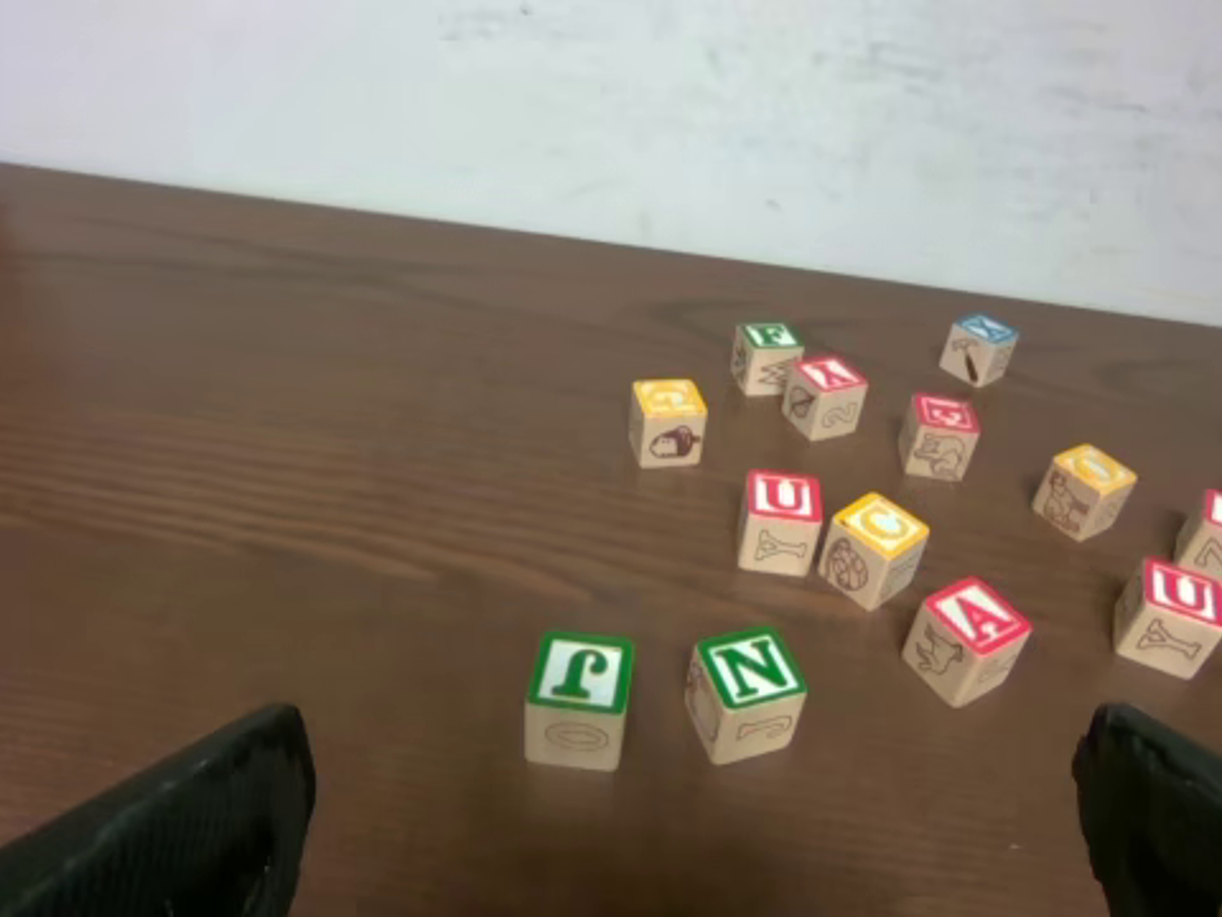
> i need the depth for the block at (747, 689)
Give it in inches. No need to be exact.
10 in
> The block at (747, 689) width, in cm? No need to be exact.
4 cm
